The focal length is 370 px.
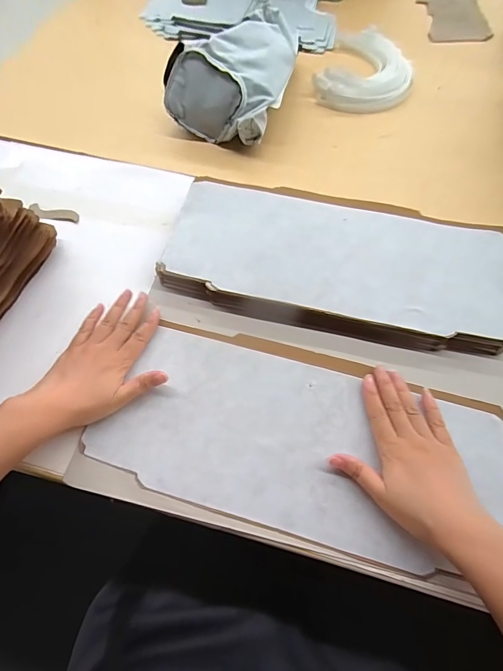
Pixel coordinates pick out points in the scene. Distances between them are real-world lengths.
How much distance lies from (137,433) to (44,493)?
2.977ft

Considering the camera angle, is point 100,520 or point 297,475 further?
point 100,520

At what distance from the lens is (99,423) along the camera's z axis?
0.392 meters

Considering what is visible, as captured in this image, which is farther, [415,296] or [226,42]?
[226,42]

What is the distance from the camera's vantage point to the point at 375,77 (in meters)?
0.650

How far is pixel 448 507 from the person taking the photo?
1.028 ft

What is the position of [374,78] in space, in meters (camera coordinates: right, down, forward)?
(0.218, -0.456, 0.651)

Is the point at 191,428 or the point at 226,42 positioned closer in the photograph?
the point at 191,428

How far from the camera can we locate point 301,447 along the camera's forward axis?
0.382 meters

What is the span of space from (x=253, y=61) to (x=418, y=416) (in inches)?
22.15

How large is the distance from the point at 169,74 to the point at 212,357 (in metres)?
0.458

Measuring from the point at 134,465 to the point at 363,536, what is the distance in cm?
23.2

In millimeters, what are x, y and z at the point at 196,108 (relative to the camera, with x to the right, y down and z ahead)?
(-88, -361, 586)

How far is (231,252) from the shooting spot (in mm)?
469

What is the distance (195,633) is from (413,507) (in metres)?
0.275

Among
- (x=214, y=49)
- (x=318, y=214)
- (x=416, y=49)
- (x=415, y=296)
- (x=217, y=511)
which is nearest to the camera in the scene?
(x=217, y=511)

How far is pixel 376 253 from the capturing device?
471 millimetres

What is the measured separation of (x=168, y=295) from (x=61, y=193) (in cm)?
25.5

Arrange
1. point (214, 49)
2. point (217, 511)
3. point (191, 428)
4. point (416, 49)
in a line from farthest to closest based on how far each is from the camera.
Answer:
point (416, 49) → point (214, 49) → point (191, 428) → point (217, 511)

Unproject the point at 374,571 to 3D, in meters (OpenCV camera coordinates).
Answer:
(0.113, 0.218, 0.338)

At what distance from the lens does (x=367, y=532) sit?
34.7cm

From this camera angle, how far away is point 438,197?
0.560m

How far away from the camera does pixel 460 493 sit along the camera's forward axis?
32.0cm
